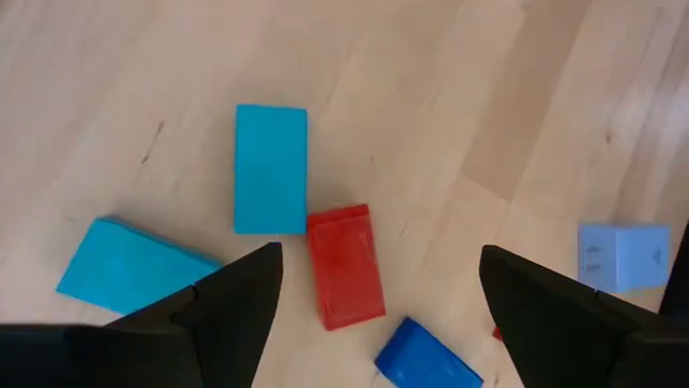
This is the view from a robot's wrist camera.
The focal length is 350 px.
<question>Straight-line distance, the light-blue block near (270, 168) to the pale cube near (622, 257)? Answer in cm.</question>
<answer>24.5 cm</answer>
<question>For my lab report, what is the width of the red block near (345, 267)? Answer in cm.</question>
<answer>3.5 cm</answer>
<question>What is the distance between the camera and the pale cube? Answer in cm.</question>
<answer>23.9 cm</answer>
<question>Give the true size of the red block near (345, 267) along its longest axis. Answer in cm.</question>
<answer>6.3 cm</answer>
